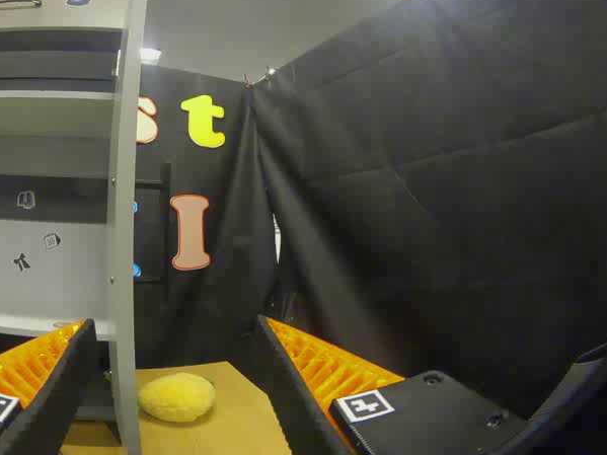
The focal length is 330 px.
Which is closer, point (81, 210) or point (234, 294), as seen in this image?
point (81, 210)

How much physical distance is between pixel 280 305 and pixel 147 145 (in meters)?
0.84

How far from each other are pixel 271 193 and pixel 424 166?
638 millimetres

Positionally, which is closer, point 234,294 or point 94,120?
point 94,120

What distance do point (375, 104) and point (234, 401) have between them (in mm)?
1043

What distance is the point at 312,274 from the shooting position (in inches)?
42.51

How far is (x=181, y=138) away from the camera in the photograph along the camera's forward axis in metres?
1.11

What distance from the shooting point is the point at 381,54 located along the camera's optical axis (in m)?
0.86

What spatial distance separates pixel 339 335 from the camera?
98.2 cm

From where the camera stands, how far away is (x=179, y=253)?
106.3 cm

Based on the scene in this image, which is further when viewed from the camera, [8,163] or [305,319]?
[305,319]

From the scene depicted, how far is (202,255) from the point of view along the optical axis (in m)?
1.12

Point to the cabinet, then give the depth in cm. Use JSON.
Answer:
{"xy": [3, 108], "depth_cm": 36.6}

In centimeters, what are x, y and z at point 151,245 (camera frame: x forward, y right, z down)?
(97.0, -48.6, 7.6)

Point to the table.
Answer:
(227, 452)

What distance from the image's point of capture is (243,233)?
123.8cm

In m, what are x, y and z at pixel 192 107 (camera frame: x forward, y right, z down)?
(1.156, -0.422, -0.543)

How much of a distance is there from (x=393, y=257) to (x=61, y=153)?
908 millimetres

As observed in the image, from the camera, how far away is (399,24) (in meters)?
0.79
